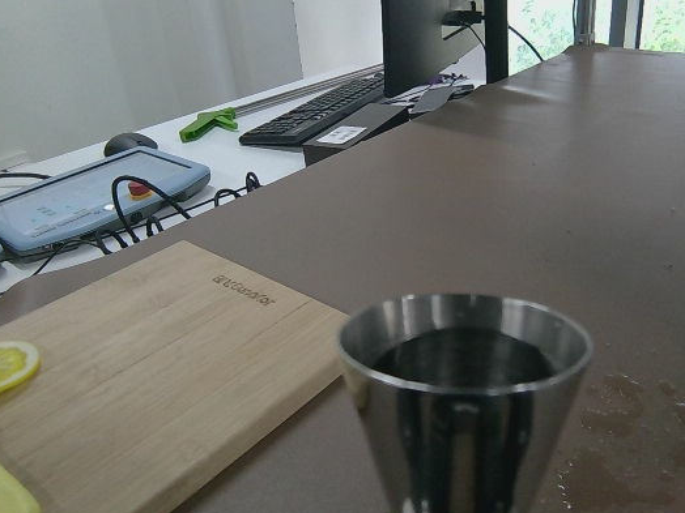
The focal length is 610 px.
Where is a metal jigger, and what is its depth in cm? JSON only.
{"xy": [462, 452], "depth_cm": 10.5}
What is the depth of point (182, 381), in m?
0.386
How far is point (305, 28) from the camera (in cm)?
232.5
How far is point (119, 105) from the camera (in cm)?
252.2
